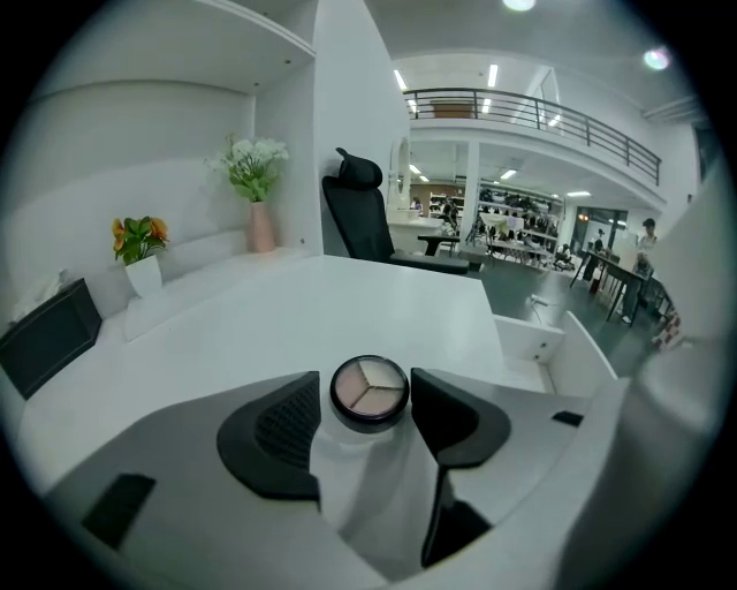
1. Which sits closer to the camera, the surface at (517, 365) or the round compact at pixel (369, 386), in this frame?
The round compact at pixel (369, 386).
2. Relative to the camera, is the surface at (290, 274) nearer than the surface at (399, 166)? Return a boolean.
True
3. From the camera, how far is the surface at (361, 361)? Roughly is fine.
0.11 m.
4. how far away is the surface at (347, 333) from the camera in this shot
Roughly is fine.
0.16 m.
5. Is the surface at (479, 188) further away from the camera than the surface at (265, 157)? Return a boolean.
True
